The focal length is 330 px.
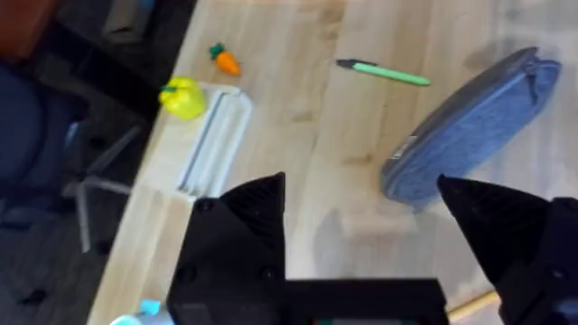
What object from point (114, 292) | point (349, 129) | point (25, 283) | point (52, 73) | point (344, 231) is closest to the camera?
point (344, 231)

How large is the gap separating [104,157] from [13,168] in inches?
19.31

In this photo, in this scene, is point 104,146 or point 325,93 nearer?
point 325,93

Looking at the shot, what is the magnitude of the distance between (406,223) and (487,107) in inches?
6.61

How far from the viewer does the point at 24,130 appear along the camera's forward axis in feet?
3.798

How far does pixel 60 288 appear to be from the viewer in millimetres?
1667

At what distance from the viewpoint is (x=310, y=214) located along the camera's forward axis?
47.6 cm

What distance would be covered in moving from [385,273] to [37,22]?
1.378 meters

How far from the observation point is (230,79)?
59.7 cm

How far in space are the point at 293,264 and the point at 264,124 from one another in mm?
229

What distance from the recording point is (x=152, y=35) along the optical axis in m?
1.975

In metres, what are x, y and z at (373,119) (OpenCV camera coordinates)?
(0.129, -0.069, 0.486)

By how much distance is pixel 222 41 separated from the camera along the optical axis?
24.89 inches

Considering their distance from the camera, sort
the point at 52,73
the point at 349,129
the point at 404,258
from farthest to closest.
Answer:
the point at 52,73 → the point at 349,129 → the point at 404,258

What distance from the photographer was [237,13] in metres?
0.640

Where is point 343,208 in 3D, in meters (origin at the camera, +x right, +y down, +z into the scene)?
(0.080, 0.060, 0.462)

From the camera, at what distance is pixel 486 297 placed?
375 mm

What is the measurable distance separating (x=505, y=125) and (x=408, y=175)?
12.7 centimetres

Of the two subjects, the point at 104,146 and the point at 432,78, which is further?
the point at 104,146

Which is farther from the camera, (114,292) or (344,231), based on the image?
(114,292)

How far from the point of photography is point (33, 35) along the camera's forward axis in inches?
44.67

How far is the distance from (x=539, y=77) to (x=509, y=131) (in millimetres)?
66

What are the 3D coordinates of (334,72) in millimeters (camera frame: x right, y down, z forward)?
(78, -150, 530)
